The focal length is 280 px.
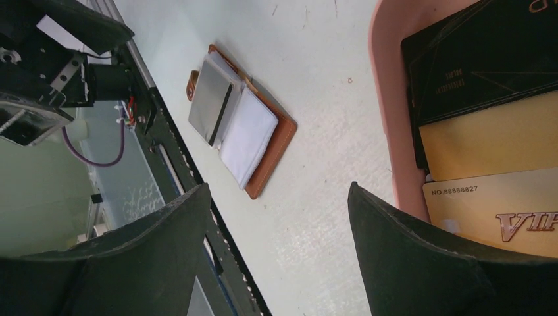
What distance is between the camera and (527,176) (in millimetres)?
141

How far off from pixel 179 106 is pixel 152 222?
352 millimetres

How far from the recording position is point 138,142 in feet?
1.775

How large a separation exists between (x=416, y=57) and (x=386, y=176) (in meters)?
0.083

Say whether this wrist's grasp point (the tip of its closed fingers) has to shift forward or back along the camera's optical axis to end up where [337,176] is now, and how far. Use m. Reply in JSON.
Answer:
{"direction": "forward", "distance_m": 0.088}

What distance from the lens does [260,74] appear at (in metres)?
0.284

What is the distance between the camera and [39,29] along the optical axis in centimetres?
26.3

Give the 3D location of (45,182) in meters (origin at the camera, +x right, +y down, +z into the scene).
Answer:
(-1.160, 0.121, 1.380)

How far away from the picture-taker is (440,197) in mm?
171

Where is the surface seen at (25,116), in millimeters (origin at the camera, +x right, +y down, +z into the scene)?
(-205, -33, 224)

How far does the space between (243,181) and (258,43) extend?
142 millimetres

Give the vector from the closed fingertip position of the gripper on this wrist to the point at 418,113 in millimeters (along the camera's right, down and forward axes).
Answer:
(85, -44, 22)

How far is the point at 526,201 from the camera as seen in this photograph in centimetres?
14.3

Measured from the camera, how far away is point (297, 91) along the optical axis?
25.4 cm

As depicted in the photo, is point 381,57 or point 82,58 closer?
point 381,57

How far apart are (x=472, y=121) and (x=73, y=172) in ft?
5.685

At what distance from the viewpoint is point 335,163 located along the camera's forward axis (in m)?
0.238

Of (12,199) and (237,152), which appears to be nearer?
(237,152)

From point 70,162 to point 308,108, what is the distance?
1.559 metres

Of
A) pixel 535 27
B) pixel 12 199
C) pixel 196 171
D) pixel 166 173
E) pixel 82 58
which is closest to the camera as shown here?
pixel 535 27

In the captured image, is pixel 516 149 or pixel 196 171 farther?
pixel 196 171

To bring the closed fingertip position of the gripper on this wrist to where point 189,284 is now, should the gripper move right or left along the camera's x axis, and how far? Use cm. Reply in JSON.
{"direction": "left", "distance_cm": 3.6}

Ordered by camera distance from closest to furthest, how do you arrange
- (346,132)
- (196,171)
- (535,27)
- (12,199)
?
(535,27) → (346,132) → (196,171) → (12,199)

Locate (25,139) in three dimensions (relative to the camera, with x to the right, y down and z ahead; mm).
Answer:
(-220, -16, 241)

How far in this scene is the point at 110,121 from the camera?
0.660m

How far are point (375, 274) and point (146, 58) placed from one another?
49.6 cm

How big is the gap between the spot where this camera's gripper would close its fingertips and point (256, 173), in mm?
153
